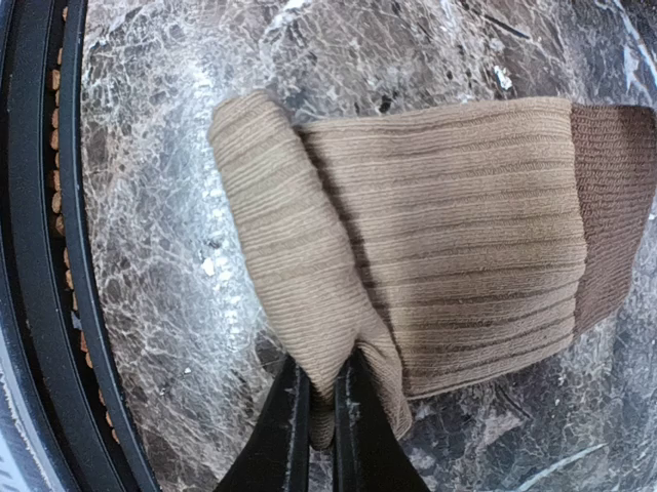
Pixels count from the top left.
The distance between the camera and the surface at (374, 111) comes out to 9.2 centimetres.
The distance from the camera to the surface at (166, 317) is 9.9 centimetres.
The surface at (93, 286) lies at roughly 9.9 centimetres from the camera.
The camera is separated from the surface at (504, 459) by 9.9 centimetres.
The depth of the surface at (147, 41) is 9.2 centimetres.
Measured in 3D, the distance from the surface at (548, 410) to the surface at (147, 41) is 18.6 centimetres.
